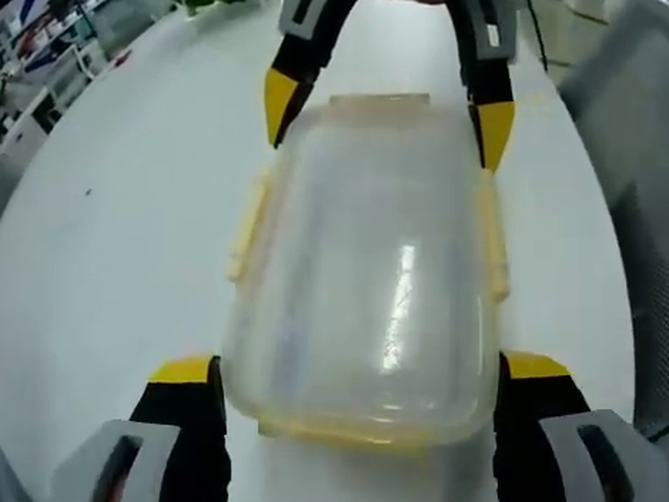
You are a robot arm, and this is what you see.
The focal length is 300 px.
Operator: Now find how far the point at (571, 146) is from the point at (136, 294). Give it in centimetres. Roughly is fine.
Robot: 42 cm.
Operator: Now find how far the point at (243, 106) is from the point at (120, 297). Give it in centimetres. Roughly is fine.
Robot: 25 cm.
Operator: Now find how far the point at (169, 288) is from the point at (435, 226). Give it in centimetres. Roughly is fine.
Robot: 21 cm.
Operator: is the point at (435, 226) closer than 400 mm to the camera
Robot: Yep.
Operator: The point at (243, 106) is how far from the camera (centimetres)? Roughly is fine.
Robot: 32 cm.
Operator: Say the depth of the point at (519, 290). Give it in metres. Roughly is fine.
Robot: 0.17 m.
